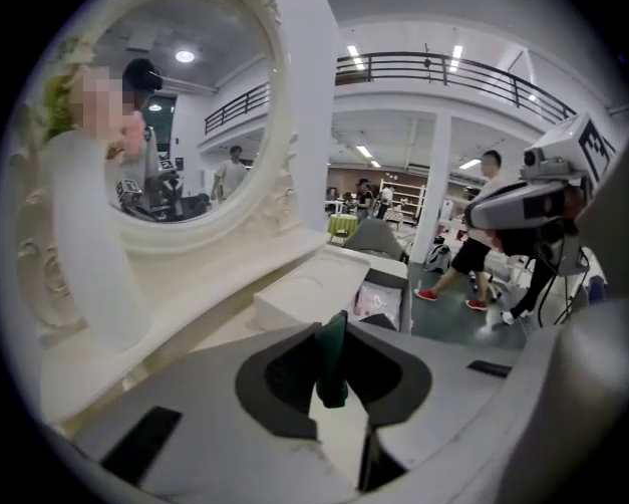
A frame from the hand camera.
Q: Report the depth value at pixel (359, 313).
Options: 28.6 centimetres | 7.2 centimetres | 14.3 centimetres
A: 28.6 centimetres
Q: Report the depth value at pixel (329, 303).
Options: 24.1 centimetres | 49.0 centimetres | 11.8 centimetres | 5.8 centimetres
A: 24.1 centimetres
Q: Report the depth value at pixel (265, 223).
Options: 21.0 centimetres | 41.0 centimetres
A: 41.0 centimetres
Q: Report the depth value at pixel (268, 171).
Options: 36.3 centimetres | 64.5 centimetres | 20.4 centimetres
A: 36.3 centimetres
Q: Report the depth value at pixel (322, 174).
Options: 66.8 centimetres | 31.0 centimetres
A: 66.8 centimetres
